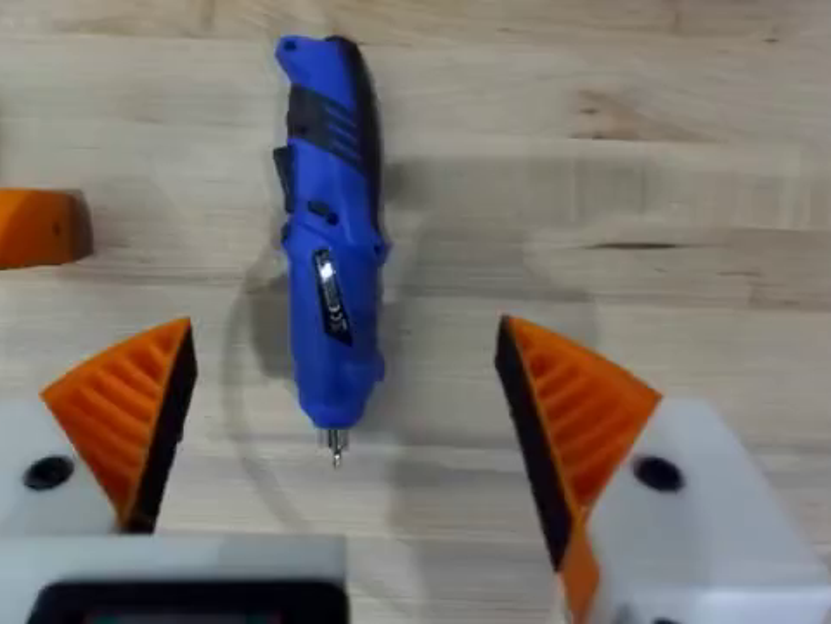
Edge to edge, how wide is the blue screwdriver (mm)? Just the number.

52

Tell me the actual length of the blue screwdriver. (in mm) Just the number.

218

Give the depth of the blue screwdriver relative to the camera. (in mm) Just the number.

316

